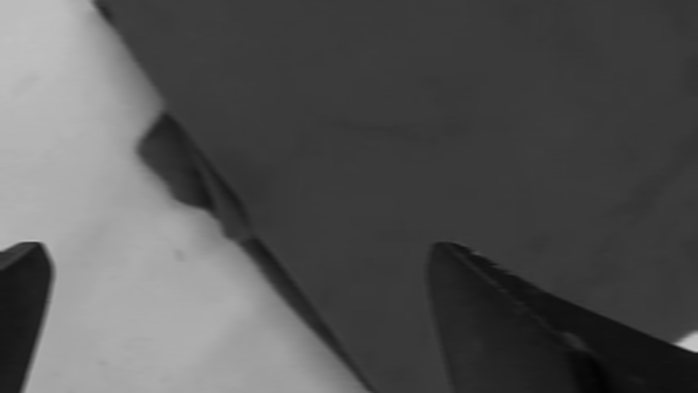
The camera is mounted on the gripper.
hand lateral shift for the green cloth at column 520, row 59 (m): right by 0.103
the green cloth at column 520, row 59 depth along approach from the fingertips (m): 0.108
